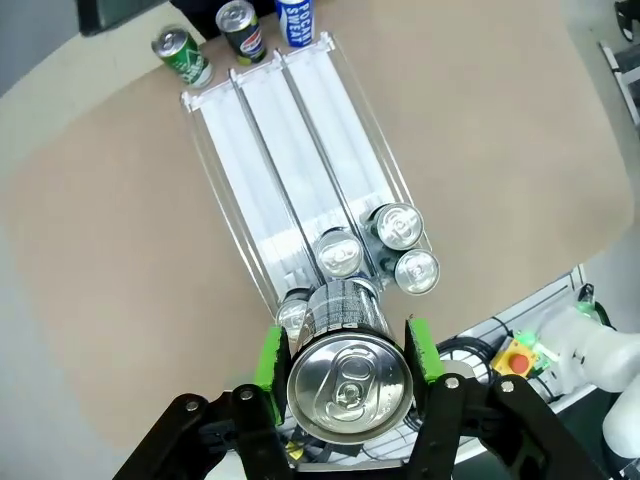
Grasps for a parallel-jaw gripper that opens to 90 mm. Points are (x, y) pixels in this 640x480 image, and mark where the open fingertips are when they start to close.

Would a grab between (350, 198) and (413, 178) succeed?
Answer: No

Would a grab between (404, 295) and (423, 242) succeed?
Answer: Yes

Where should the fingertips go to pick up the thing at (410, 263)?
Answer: [[373, 259], [426, 237]]

